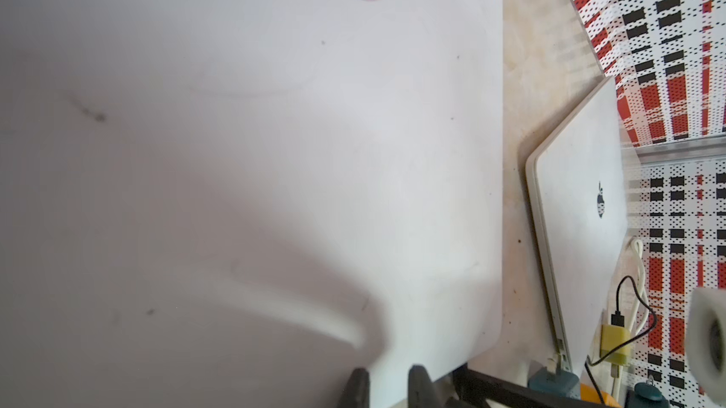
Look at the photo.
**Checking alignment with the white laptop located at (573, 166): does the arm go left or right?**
right

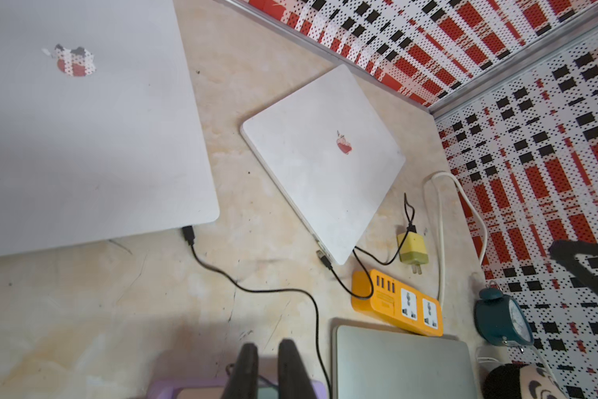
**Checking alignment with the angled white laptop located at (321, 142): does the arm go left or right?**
right

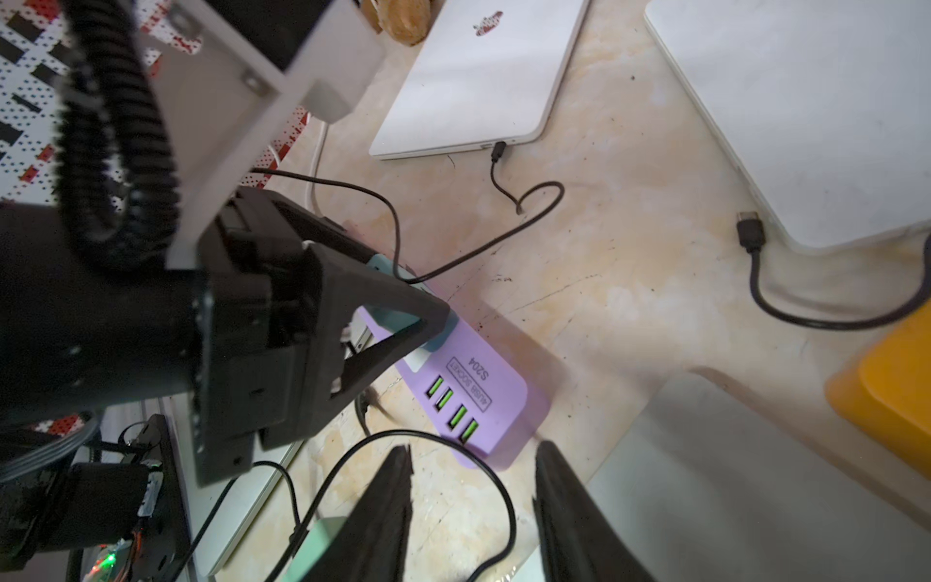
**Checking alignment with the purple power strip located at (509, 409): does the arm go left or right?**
right

